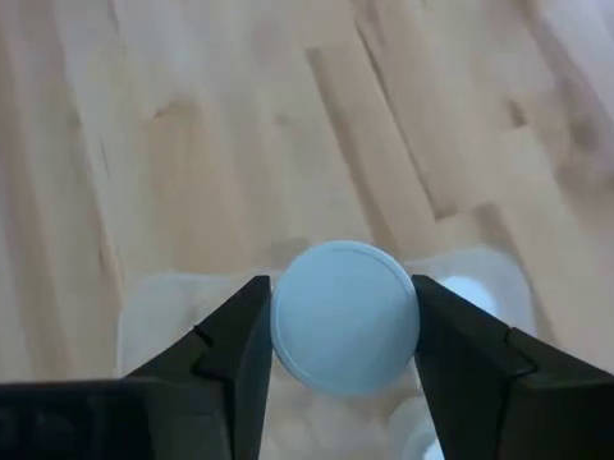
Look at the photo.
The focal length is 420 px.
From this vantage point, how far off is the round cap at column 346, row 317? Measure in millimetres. about 94 mm
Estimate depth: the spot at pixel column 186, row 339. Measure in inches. about 2.8 in
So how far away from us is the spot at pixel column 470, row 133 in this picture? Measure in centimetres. about 28.9 cm
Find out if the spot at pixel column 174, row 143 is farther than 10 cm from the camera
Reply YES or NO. YES
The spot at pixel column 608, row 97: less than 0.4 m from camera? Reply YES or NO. YES
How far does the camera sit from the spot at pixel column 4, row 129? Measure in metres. about 0.316 m
